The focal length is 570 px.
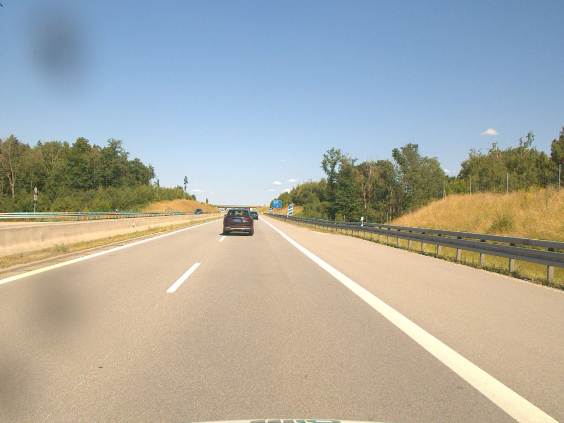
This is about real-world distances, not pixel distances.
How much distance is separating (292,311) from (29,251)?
11638 millimetres

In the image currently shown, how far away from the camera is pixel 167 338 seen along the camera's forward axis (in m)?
6.82

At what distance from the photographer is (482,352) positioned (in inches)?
254

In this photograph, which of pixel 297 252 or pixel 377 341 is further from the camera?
pixel 297 252

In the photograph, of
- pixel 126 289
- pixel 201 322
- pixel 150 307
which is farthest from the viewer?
pixel 126 289

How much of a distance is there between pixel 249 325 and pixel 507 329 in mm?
3438

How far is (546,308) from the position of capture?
9517 millimetres

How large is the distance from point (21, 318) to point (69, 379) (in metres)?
3.29

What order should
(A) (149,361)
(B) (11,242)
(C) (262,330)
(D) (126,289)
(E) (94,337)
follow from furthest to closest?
(B) (11,242)
(D) (126,289)
(C) (262,330)
(E) (94,337)
(A) (149,361)

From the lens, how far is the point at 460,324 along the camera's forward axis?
7.99 metres

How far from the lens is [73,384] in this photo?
16.3ft

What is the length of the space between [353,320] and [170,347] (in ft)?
9.44

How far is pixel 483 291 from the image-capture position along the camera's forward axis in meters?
11.4

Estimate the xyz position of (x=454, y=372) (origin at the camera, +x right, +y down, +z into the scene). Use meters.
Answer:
(1.77, 1.58, 5.91)

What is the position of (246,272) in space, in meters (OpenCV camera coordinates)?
(-0.89, 1.47, 14.25)

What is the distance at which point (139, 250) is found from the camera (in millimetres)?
21217

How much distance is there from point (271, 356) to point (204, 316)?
2.38 m

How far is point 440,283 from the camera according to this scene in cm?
1258

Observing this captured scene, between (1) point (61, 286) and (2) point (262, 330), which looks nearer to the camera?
(2) point (262, 330)

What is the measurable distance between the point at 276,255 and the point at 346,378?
14.5m

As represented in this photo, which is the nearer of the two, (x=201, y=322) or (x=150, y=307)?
(x=201, y=322)

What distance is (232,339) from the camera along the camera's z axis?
6848mm

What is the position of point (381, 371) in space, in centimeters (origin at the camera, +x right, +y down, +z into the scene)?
(98, 150, 564)
